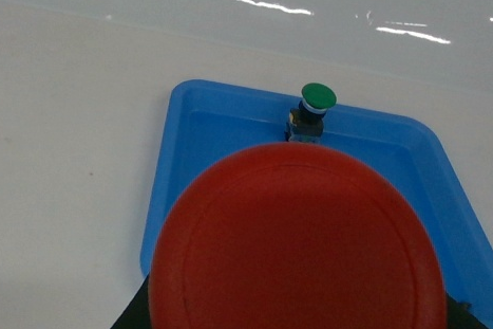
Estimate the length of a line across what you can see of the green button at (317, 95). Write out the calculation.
True size ~ 3.7 cm
Opposite edges: (302, 95), (335, 95)
Apparent size = 335 - 302 = 33 px
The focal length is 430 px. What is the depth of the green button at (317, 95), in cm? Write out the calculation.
Distance = focal length * true size / apparent size = 430 * 3.7 / 33 = 48.2 cm
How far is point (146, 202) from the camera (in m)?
0.399
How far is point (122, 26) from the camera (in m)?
0.619
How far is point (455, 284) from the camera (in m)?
0.399
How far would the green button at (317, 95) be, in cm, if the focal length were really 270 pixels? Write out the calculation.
Distance = focal length * true size / apparent size = 270 * 3.7 / 33 = 30.3 cm
